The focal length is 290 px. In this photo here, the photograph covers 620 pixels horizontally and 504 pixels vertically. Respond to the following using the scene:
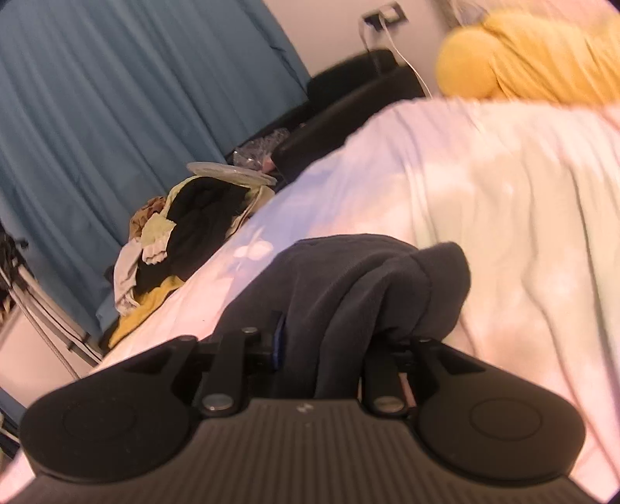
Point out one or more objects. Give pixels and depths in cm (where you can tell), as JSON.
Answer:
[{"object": "black armchair", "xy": [348, 104], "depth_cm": 77.7}, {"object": "bedspread", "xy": [522, 216], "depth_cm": 18.6}, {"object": "yellow cushion", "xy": [534, 65]}]

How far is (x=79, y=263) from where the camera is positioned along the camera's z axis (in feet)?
3.386

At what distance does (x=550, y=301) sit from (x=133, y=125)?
4.715 feet

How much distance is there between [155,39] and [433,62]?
1.220m

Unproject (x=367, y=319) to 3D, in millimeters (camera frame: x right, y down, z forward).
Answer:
(19, 20, 84)

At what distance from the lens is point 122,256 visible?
94.6cm

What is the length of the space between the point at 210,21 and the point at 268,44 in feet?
1.143

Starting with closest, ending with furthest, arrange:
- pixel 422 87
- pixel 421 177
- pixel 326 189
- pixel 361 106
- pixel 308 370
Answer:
pixel 308 370 → pixel 421 177 → pixel 326 189 → pixel 361 106 → pixel 422 87

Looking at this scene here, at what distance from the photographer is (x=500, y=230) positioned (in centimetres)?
19.1

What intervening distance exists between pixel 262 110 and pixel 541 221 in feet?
4.655

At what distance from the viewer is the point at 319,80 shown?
1.250 metres

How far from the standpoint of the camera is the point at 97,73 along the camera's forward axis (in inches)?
33.86

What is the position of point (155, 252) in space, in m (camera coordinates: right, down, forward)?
(-0.481, 0.000, 0.839)

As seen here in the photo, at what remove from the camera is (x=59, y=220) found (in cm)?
94.5

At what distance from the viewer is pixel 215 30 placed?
3.495ft

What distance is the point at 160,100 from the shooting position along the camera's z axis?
1.067 metres

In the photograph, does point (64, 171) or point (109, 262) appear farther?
point (109, 262)

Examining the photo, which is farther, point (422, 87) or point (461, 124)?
point (422, 87)
